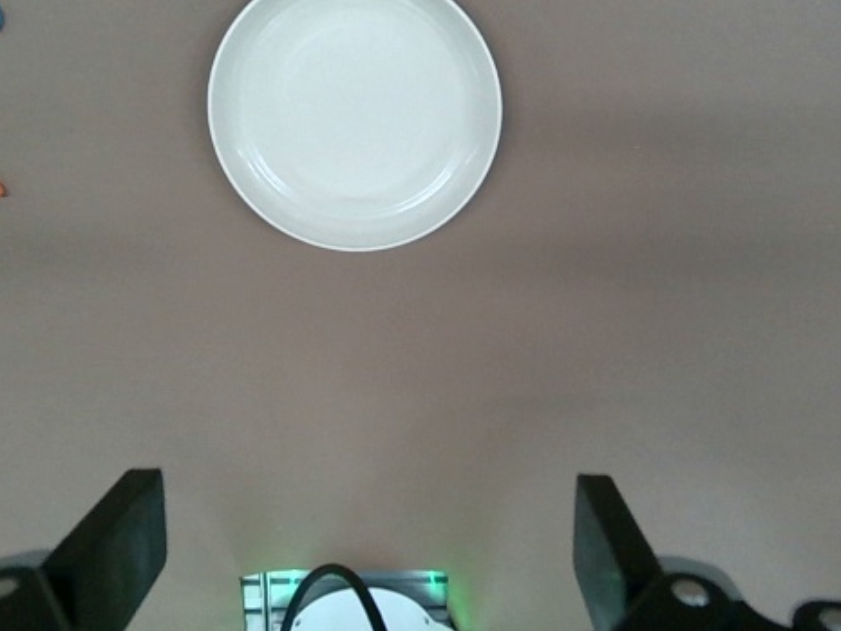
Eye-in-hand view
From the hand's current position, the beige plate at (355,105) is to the left.
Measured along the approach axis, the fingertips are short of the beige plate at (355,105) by 34 centimeters.
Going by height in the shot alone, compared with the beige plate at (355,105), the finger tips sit lower.
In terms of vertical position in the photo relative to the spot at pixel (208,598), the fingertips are further up.
